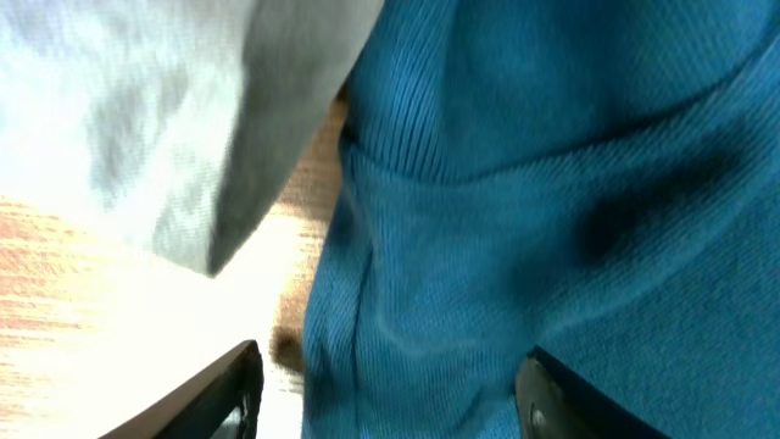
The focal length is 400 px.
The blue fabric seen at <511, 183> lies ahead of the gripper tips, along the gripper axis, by 1 cm.
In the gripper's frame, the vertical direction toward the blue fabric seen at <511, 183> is up.
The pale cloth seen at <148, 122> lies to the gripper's left.
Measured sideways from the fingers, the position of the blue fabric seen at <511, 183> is 3 cm to the right.
